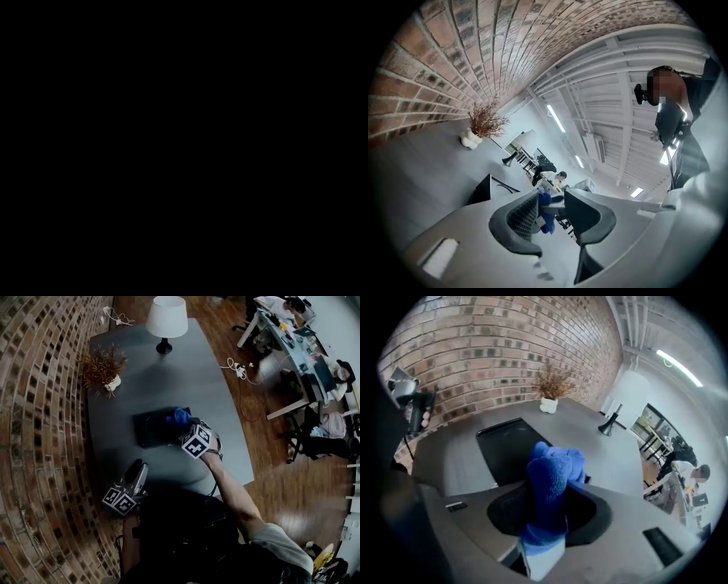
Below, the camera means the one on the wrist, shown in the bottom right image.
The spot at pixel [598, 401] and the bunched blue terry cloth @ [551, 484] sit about 2802 mm from each other.
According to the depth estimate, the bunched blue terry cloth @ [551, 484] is 77 mm from the camera.
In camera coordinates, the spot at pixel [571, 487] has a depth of 80 mm.
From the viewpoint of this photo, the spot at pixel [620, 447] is 396 mm away.
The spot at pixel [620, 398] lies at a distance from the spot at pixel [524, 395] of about 631 mm.
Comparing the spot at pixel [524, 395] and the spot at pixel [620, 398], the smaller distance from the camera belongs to the spot at pixel [620, 398].
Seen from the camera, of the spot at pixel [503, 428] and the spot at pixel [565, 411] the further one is the spot at pixel [565, 411].
